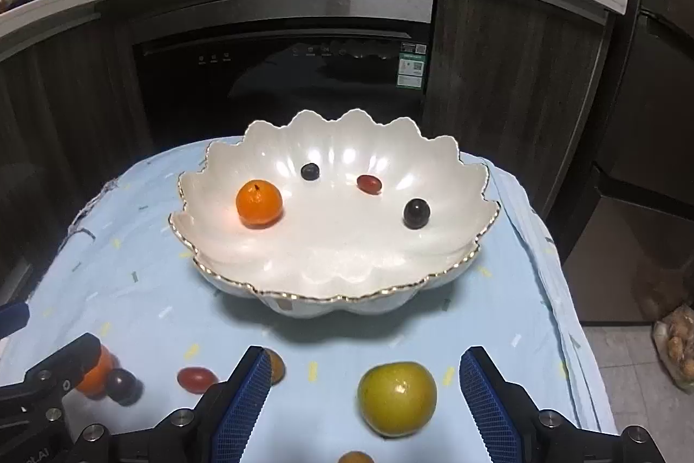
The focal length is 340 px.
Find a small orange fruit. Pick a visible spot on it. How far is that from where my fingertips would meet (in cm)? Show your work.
Where the fingertips would meet: at (368, 351), depth: about 12.9 cm
Small orange fruit: at (259, 201), depth: about 29.9 cm
Ahead = object depth - fingertip depth = 29.9 - 12.9 = 17.0 cm
Right of the fingertips: about -10.0 cm
Down from the fingertips: about -9.0 cm
Straight-line distance = sqrt(ahead^2 + right^2 + down^2) = sqrt(17.0^2 + (-10.0)^2 + (-9.0)^2) = 21.7 cm
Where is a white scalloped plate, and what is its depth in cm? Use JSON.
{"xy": [340, 247], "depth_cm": 30.1}
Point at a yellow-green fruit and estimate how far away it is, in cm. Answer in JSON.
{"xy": [394, 393], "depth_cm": 17.1}
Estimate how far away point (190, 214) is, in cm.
25.6
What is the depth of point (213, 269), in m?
0.207
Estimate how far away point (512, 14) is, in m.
0.403
